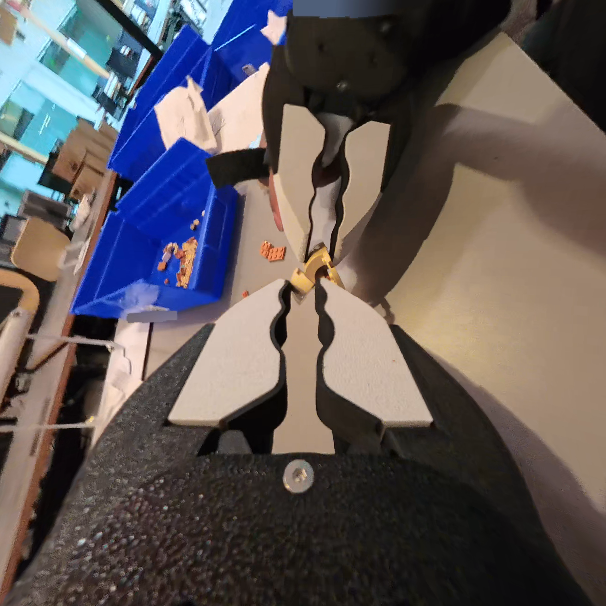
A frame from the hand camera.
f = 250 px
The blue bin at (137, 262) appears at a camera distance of 51.7cm.
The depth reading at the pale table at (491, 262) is 16.7cm.
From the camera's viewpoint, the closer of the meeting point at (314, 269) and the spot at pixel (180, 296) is the meeting point at (314, 269).
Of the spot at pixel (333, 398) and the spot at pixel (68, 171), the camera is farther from the spot at pixel (68, 171).
